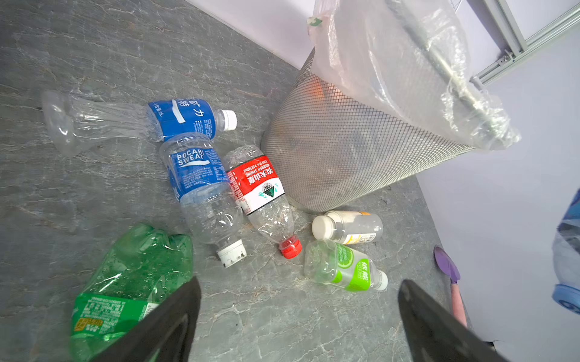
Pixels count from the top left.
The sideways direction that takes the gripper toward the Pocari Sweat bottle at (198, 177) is left.
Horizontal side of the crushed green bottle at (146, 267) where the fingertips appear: right
